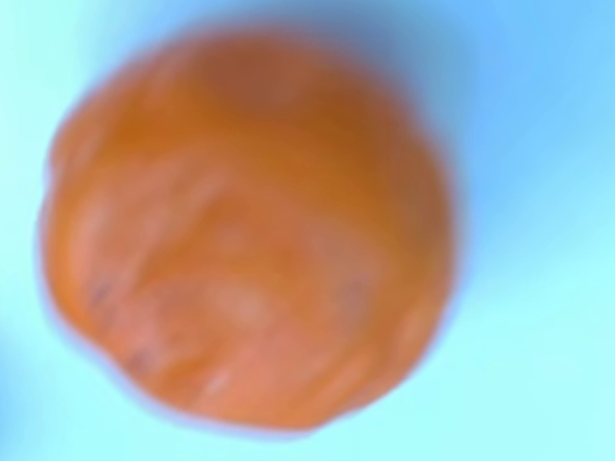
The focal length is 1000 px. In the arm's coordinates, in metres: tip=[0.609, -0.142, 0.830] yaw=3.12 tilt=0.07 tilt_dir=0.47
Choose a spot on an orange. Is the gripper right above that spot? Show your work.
Orange: at (249, 265)
Spot straight below the gripper: (310, 165)
Gap right in the picture ≈ -0.011 m
Gap up in the picture ≈ -0.017 m
Picture right, in the arm's axes = (cos(yaw), sin(yaw)) = (cos(3.12), sin(3.12)) = (-1.000, 0.022)
Picture up, in the arm's axes = (-sin(yaw), cos(yaw)) = (-0.022, -1.000)
Move = gap right · picture right + gap up · picture up = -0.011 · (-1.000, 0.022) + (-0.017) · (-0.022, -1.000) = (0.011, 0.017) m
Goal = tip + move = (0.609, -0.142) + (0.011, 0.017) = (0.620, -0.125) m
Distance to move = √(0.011² + 0.017²) = 0.02025 m
Lined up (within 0.02 m)? 0.02025 ≥ 0.02, so no
